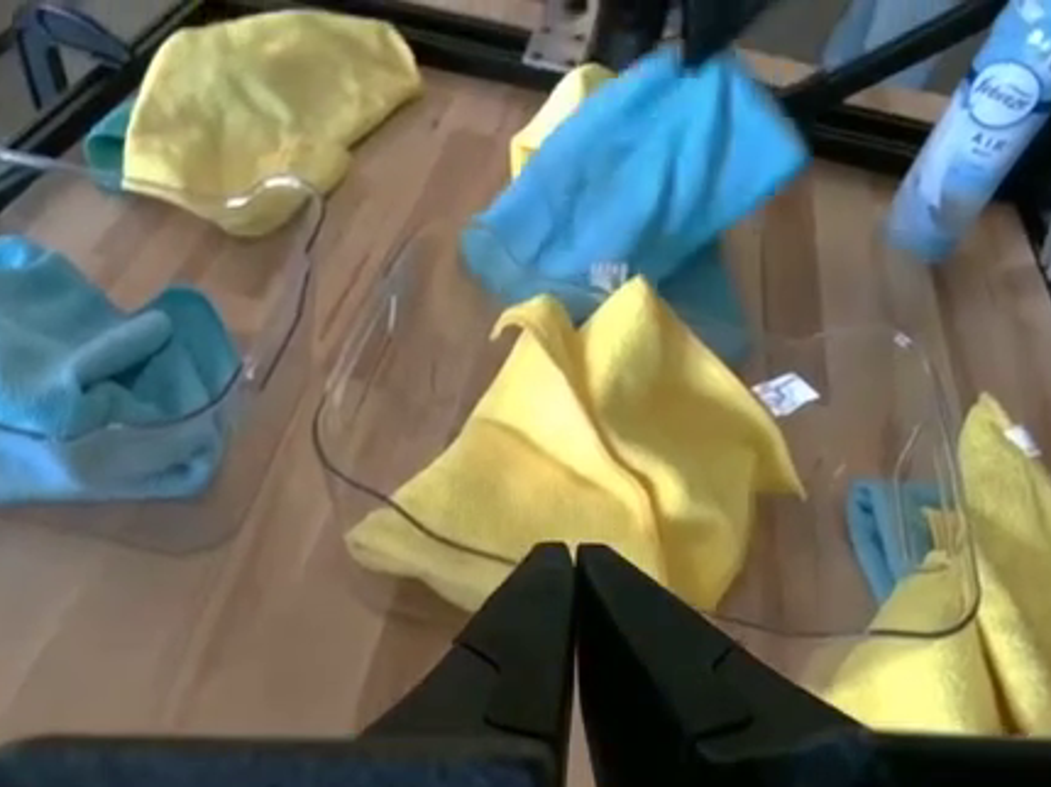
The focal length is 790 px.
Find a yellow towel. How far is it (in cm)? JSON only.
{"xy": [270, 86], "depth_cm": 57.8}
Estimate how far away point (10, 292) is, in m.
0.40
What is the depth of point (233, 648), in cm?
34.4
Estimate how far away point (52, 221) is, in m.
0.50
